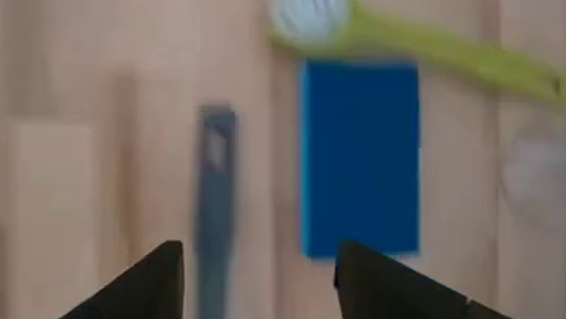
Input: If someone wants the gripper to back off from the blue rectangular sponge, which way, left or right, should they move it in the camera's view?
Options: right | left
Output: left
Input: Project the centers of the handle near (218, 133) and the blue rectangular sponge onto the image's horizontal axis. Which end of the resulting interval, left or right, comes from the blue rectangular sponge?
Options: left | right
Output: right
